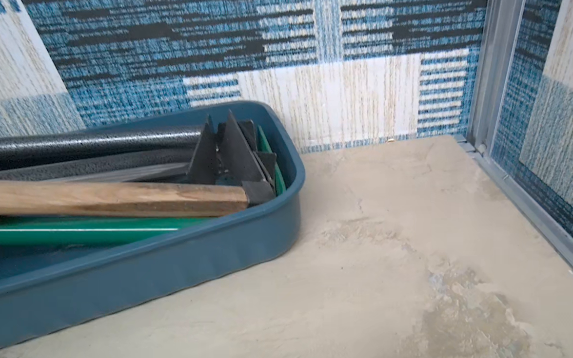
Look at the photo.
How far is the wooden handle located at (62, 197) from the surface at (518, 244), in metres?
Roughly 0.383 m.
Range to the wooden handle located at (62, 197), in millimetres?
It's about 276 mm away.
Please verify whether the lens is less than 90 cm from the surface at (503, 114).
Yep.
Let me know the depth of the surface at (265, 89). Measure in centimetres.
Roughly 48.1 cm.
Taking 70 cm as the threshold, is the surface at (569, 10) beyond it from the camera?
Nope.
